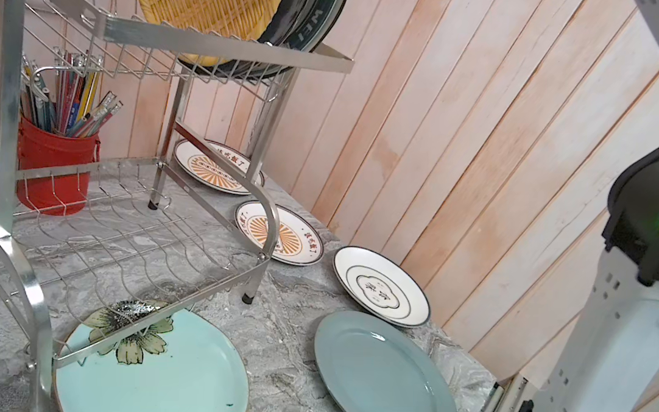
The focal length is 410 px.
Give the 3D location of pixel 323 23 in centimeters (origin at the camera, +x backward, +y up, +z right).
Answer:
(-40.9, 15.7, -1.0)

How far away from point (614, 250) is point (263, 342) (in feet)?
1.260

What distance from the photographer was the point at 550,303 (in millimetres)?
772

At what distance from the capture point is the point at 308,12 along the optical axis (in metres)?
0.409

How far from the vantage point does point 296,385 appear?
50.0 cm

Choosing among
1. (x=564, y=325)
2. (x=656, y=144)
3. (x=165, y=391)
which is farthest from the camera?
(x=564, y=325)

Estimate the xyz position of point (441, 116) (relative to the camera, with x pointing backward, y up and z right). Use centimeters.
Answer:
(-84.1, 15.1, 20.2)

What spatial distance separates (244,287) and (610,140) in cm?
60.0

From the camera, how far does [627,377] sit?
0.405m

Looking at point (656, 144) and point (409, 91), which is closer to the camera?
point (656, 144)

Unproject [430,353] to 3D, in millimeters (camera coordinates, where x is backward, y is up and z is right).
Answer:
(-702, -236, 164)

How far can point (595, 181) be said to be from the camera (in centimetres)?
73.3

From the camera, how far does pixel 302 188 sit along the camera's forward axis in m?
1.015

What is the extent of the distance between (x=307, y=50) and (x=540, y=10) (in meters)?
0.511

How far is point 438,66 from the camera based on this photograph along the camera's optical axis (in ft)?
2.753

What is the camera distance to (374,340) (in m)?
0.641

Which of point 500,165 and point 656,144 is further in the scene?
point 500,165

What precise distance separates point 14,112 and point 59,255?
0.336m

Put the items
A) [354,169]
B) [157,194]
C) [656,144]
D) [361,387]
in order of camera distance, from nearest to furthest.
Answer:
[361,387] < [157,194] < [656,144] < [354,169]

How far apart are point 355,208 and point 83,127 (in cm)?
59.1

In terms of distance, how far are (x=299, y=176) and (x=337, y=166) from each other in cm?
10.7

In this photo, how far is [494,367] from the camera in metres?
0.820

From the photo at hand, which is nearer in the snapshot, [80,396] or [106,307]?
[80,396]
